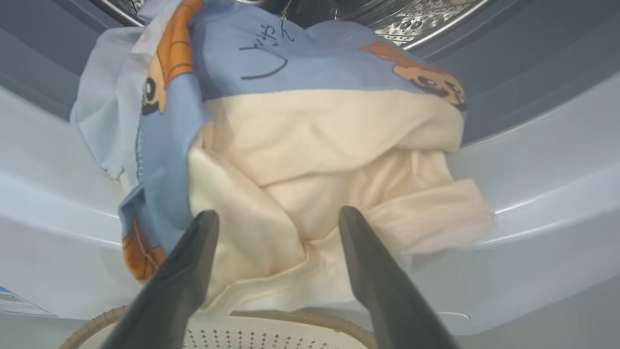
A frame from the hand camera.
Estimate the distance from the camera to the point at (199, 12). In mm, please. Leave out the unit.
102
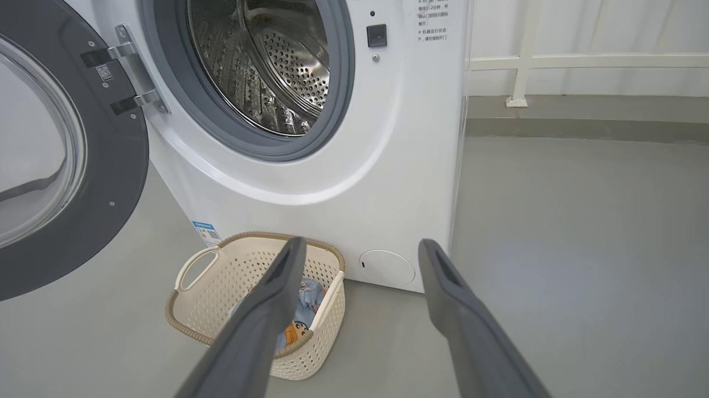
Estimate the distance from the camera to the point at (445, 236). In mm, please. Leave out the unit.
428
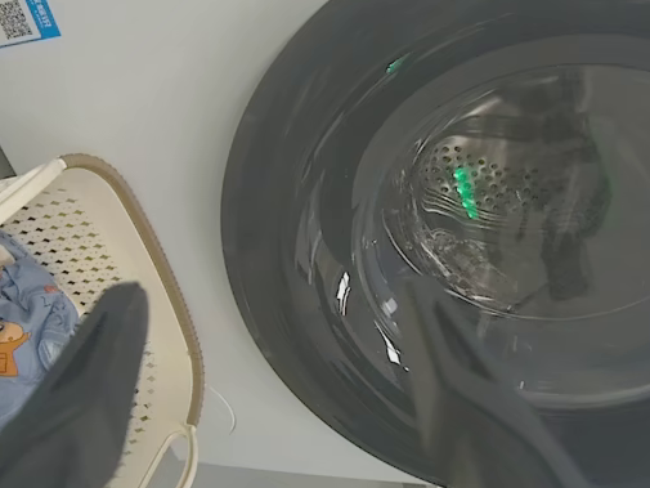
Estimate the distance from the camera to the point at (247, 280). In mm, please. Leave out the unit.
483
